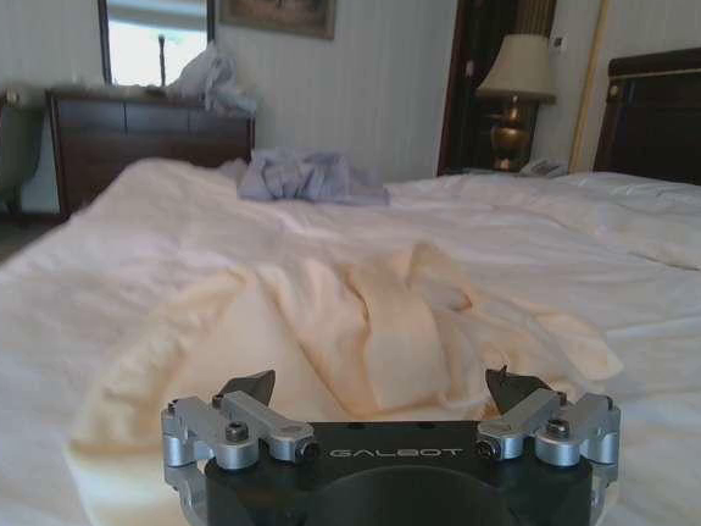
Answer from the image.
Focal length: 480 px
What's the distance from my viewpoint to the clothes at pixel (367, 337)? Measure in millimetres. Roughly is fine. Return JSON.
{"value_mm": 271}
please estimate depth for the spot at (490, 16)
Measure in millimetres. Roughly is fine. Return JSON.
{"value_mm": 3582}
Say how far the spot at (0, 225) is from the clothes at pixel (367, 337). Measure in millimetres. Roughly is fine. Return JSON.
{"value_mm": 3633}
Judge whether the spot at (215, 348) lies more than 700 mm away from the camera. Return JSON.
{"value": false}
Estimate the camera's range to the spot at (608, 360). Measure in millimetres. Roughly is fine. Return JSON.
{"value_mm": 381}
how far away is the spot at (490, 16) from the spot at (298, 70)
Measure in millimetres. Roughly is fine. Return JSON.
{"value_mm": 1496}
Which is nearer in depth, the spot at (207, 342) or the spot at (298, 70)? Return JSON.
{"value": "spot at (207, 342)"}
which of the spot at (673, 419) and the spot at (0, 225) does the camera see from farther away
Return JSON.
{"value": "spot at (0, 225)"}
